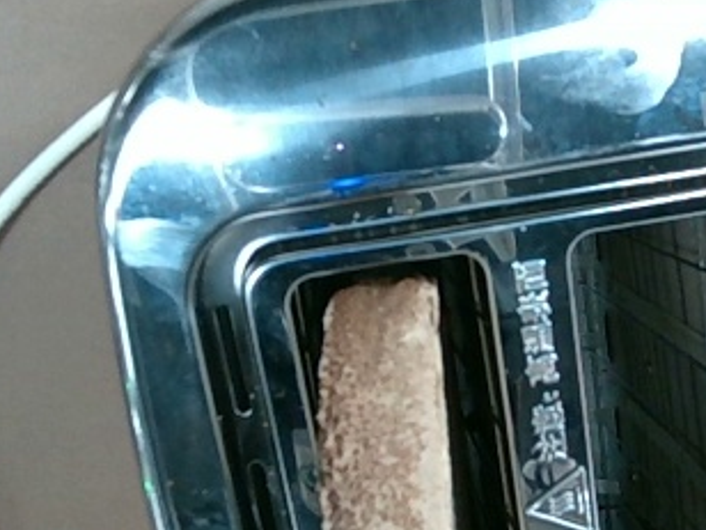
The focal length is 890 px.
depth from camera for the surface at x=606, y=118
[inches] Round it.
6 inches
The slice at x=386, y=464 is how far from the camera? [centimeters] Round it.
13 centimeters
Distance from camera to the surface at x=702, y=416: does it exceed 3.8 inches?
yep
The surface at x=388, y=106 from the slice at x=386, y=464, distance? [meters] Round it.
0.06 meters
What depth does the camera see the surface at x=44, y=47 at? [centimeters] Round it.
33 centimeters
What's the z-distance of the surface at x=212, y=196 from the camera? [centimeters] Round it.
16 centimeters
